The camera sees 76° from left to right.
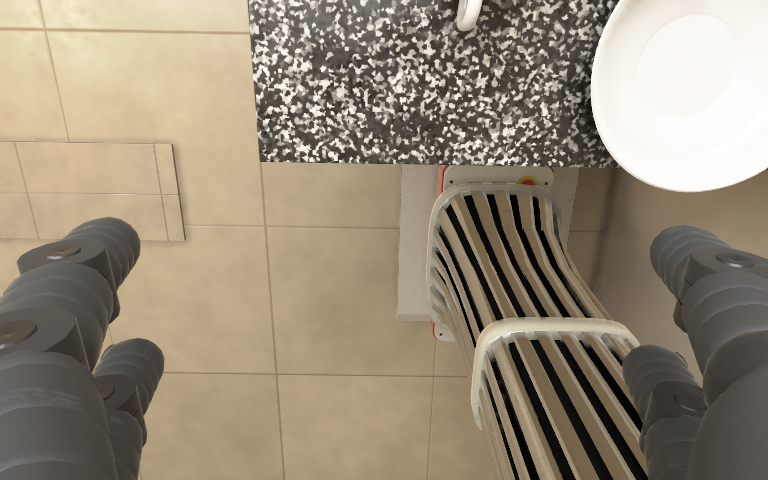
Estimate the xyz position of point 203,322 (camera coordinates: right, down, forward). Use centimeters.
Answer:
(-60.4, 27.6, 163.4)

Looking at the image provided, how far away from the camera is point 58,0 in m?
1.285

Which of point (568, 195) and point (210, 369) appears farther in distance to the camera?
point (210, 369)

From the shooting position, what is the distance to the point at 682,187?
18.29 inches

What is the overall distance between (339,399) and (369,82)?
1.467 metres

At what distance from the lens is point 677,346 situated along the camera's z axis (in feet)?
3.717

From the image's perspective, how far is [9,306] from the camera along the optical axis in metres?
0.082

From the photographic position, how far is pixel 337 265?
155.9 centimetres

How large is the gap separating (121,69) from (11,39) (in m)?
0.292

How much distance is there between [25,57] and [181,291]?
2.569ft

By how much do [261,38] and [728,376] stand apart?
47.9 cm

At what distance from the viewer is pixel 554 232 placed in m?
1.143

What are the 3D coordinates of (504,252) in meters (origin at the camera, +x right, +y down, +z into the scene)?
(0.252, 0.026, 1.020)

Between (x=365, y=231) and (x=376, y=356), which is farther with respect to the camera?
(x=376, y=356)

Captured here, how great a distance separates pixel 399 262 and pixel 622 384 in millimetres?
823

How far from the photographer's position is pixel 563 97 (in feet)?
1.597

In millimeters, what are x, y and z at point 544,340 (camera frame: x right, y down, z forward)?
(244, 153, 742)

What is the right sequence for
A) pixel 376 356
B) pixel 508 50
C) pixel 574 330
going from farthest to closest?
pixel 376 356, pixel 574 330, pixel 508 50

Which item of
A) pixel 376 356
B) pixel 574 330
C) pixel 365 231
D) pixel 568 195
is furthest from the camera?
pixel 376 356

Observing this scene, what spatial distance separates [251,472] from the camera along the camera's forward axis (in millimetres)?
1871

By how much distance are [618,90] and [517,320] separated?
41.8cm

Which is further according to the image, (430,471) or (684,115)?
(430,471)

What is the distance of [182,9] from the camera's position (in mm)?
1292
